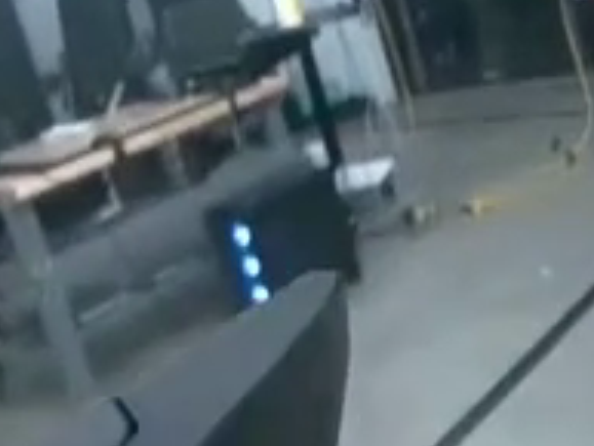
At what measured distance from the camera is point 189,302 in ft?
14.08

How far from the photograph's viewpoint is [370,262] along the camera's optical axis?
13.829ft

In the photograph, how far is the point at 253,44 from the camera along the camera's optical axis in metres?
4.21

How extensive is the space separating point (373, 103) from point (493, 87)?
685 mm

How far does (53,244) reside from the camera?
3.66m

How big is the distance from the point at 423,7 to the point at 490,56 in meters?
0.48

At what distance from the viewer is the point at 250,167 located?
415.4 centimetres

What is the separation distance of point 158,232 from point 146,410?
150.49 inches

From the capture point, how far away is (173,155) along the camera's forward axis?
3.90 m

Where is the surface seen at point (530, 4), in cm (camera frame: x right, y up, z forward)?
(125.7, 117.5, 519.6)

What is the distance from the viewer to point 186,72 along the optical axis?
13.370ft

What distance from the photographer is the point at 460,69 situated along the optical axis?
5.55 m

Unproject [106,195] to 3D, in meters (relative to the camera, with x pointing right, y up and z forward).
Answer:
(-0.666, 0.109, 3.805)

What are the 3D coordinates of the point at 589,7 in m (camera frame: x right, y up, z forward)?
(1.476, 1.088, 4.834)

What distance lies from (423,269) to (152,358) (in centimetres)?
106.0

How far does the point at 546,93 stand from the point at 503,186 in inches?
39.34

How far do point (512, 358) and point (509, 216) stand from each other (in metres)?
1.31

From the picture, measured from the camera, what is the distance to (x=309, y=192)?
3945 millimetres
